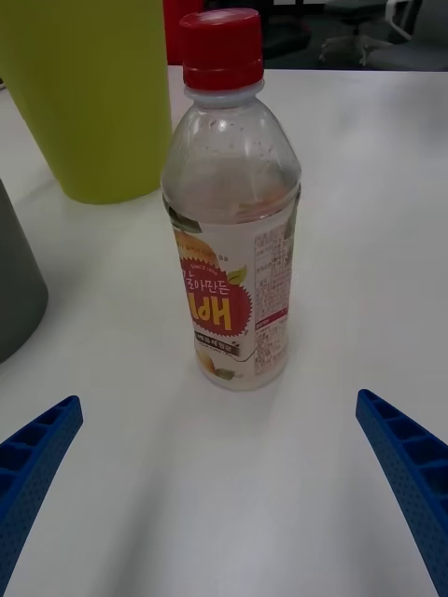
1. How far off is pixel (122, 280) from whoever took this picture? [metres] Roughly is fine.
0.35 metres.
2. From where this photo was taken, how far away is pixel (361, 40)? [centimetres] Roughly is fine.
273 centimetres.
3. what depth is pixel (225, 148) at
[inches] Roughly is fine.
6 inches.
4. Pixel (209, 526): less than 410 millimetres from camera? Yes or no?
Yes.
